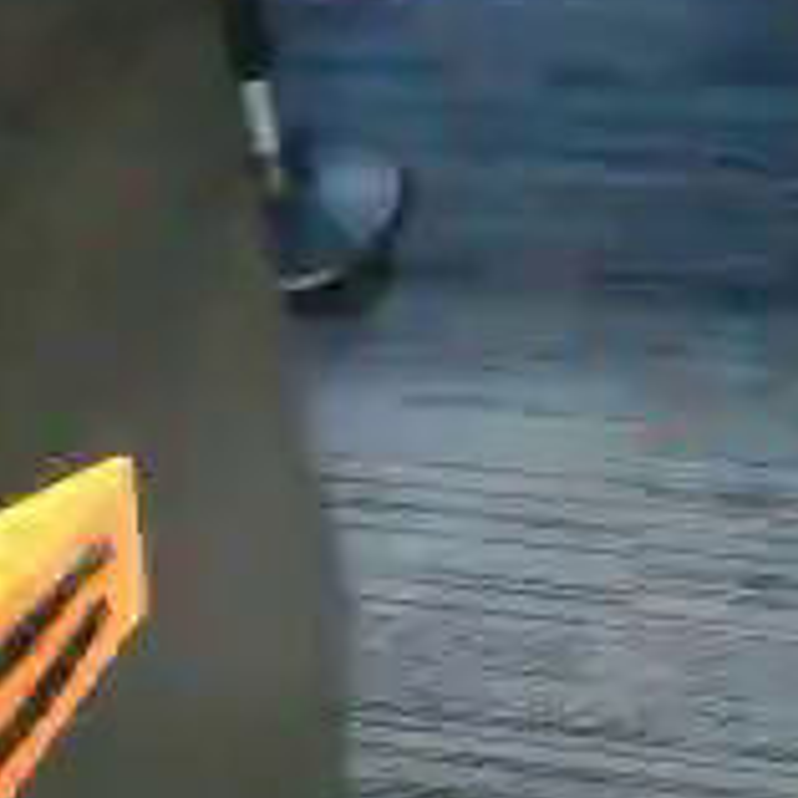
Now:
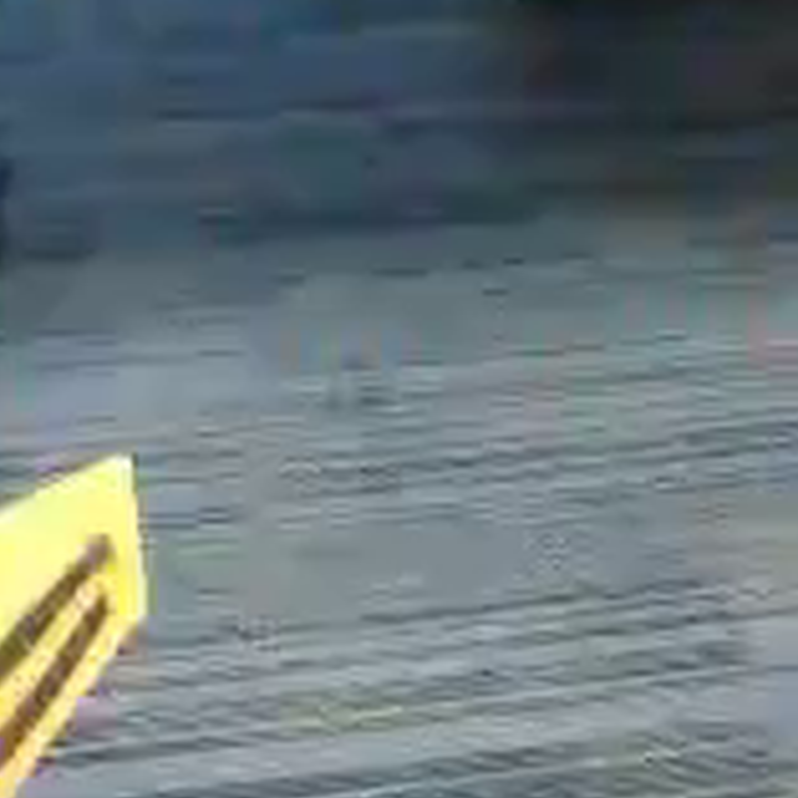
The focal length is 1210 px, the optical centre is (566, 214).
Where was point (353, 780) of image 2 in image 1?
out of view
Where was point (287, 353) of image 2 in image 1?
[675, 431]
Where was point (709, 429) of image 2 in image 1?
out of view
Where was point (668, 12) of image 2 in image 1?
out of view
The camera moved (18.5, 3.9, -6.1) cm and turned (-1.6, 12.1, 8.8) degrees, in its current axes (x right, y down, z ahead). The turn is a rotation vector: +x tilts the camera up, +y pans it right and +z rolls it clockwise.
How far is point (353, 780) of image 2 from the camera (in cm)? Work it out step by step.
In image 1: out of view, so can't triangulate
Depth ≈ 100.3 cm
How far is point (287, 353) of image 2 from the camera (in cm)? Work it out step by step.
In image 1: (675, 431)
Lens distortion: small
With the camera's turn undone = (675, 431) rotated by (1.6, -12.1, -8.8) degrees = (449, 397)
Parallax in x = 449 − 287 = 162 px
Pixels from centre = 449 − 566 = -117 px
Depth = (focal length × move right − pixels from centre × move ahead) / parallax = (1210 × 18.5 − (-117) × (-6.1)) / 162 = (22385 − 713.7) / 162 = 21671.3 / 162 = 133.8 cm
